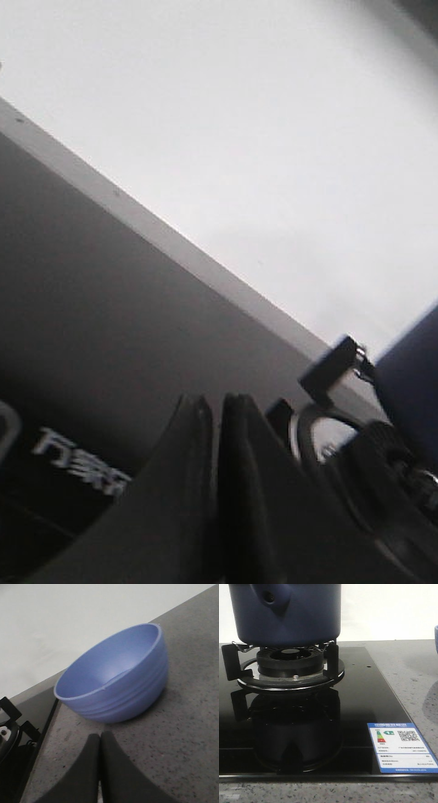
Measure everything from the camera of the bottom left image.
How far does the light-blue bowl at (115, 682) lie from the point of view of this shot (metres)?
~0.205 m
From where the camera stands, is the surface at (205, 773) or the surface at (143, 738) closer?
the surface at (205, 773)
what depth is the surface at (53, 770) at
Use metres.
~0.277 m
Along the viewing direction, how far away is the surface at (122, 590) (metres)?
~0.515 m
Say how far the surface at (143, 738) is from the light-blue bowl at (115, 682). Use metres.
~0.074 m
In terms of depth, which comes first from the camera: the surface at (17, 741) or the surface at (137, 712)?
the surface at (137, 712)
